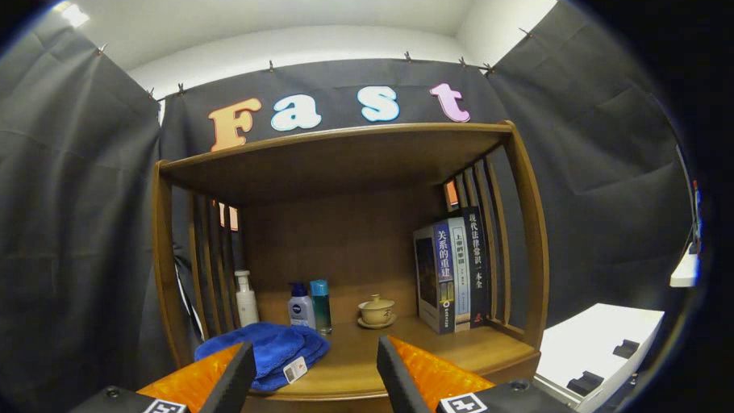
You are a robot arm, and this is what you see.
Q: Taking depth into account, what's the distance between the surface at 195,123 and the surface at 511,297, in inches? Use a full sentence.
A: The straight-line distance between the surface at 195,123 and the surface at 511,297 is 58.4 in.
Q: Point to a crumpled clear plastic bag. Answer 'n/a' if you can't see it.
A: n/a
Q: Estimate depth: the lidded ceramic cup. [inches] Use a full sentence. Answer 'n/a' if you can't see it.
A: The camera is separated from the lidded ceramic cup by 22.6 in.
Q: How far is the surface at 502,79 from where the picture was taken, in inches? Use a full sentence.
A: The distance between the camera and the surface at 502,79 comes out to 45.3 in.
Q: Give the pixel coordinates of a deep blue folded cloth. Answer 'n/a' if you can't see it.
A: 270,348
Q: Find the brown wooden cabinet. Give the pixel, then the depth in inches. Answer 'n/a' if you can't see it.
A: 350,385, 12.1 in
